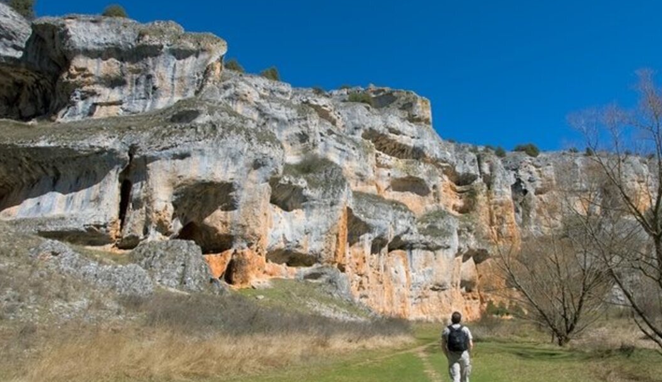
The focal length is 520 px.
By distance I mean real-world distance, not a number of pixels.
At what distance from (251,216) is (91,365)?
2420cm

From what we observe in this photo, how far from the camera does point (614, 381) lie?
10.6 meters

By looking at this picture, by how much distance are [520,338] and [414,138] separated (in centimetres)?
3438

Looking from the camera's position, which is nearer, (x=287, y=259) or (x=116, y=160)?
(x=116, y=160)

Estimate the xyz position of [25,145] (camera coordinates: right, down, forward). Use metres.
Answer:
(-18.67, -2.77, 32.03)

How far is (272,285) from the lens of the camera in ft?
112

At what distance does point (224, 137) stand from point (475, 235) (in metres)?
37.5

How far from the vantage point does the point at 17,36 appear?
131 ft

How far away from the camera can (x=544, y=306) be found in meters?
28.6

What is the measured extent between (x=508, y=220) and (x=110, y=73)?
4896 centimetres

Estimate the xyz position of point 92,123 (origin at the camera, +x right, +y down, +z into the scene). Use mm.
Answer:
(-15893, -4503, 34878)

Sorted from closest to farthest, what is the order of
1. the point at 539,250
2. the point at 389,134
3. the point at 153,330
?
the point at 153,330 < the point at 539,250 < the point at 389,134

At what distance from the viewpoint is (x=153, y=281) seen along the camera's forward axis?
24.2 metres

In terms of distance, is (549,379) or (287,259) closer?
(549,379)

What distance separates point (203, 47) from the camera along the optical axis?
41.9 metres

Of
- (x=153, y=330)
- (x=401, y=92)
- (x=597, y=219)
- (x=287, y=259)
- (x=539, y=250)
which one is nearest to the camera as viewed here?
(x=153, y=330)

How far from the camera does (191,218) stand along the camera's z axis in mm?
33952

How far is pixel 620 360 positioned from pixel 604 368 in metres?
1.82

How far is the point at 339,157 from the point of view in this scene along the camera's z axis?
162 ft

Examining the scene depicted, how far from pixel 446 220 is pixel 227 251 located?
1184 inches

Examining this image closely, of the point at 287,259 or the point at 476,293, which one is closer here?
the point at 287,259

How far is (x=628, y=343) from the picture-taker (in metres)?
21.5

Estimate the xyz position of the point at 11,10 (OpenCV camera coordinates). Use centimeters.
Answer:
(-2503, -1414, 4128)
